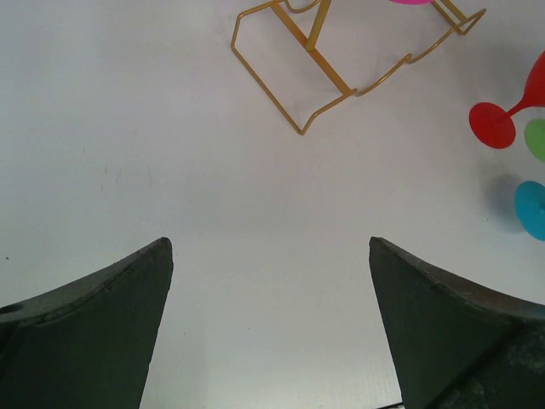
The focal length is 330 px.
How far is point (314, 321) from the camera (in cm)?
34.6
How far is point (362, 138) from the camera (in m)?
0.42
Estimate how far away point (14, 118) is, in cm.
34.5
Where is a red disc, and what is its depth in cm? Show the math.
Pixel: (496, 134)
Endpoints: (473, 107), (510, 143)
Span in pixels = sqrt((510 - 473)^2 + (143 - 107)^2) = 52 px
Real span: about 7.3 cm
Distance = focal length * real span / span in pixels = 330 * 7.3 / 52 = 46.3 cm
